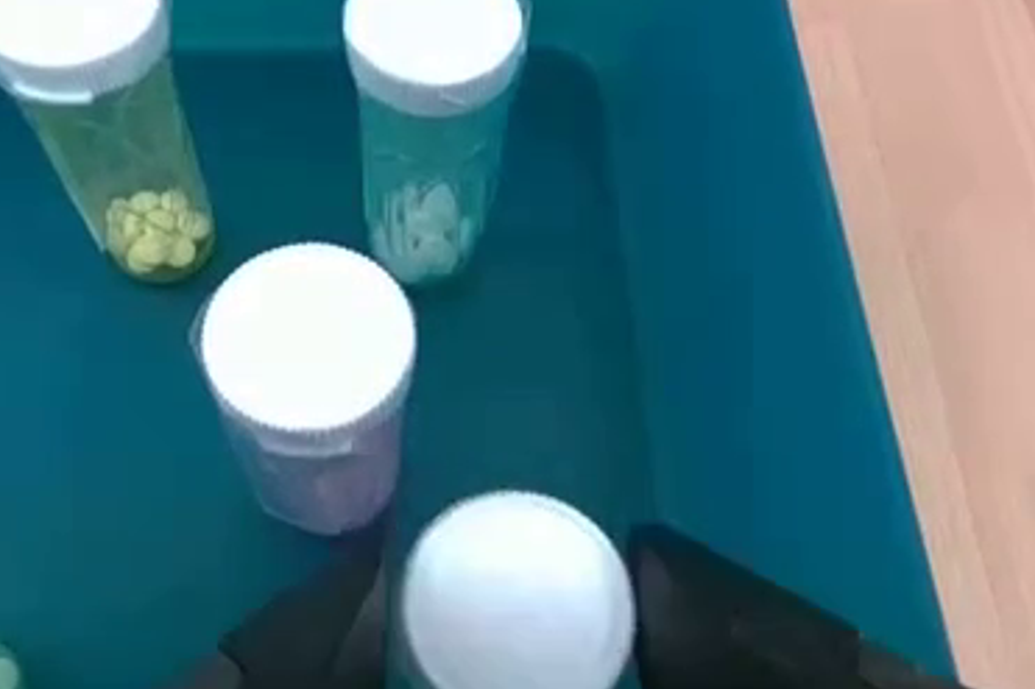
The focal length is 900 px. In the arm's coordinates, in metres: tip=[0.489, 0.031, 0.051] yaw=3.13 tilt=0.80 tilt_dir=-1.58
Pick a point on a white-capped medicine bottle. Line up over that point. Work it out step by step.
White-capped medicine bottle: at (520, 609)
Where the gripper would land: (523, 570)
Error right in the image ~ -0.001 m
Error up in the image ~ -0.006 m
Image right, in the arm's axes = (cos(yaw), sin(yaw)) = (cos(3.13), sin(3.13)) = (-1.000, 0.012)
Image up, in the arm's axes = (-sin(yaw), cos(yaw)) = (-0.012, -1.000)
Move = error right * image right + error up * image up = -0.001 * (-1.000, 0.012) + (-0.006) * (-0.012, -1.000) = (0.001, 0.006) m
New position = tip + move = (0.489, 0.031) + (0.001, 0.006) = (0.490, 0.037) m
Distance to move = sqrt(0.001**2 + 0.006**2) = 0.006 m
Lined up before the move (within 0.02 m)? 0.006 < 0.02, so yes
